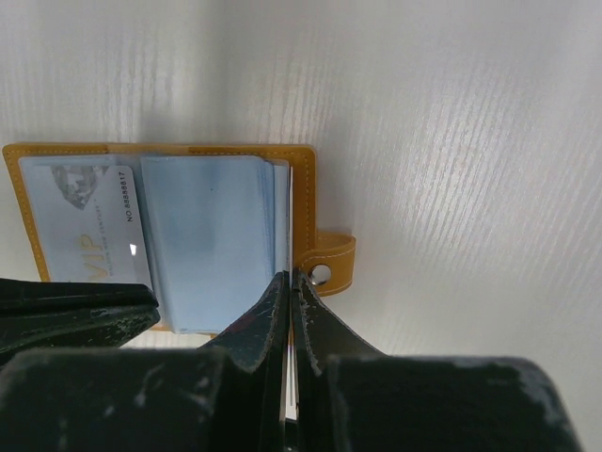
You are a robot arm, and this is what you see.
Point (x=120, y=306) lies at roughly 132 millimeters from the camera.
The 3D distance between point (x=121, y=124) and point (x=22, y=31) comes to 58 millimeters.
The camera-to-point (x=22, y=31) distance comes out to 166 millimeters.
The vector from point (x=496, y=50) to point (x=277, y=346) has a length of 137 millimeters.
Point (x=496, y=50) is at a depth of 140 millimeters.
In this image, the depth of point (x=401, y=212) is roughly 167 millimeters.
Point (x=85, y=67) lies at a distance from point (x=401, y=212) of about 159 millimeters.
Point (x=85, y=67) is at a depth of 167 millimeters.
